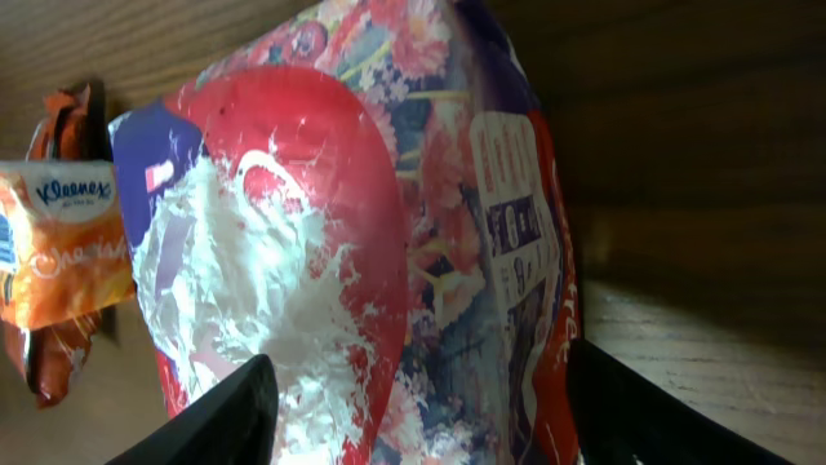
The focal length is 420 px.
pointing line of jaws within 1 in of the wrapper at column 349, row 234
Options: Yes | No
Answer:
No
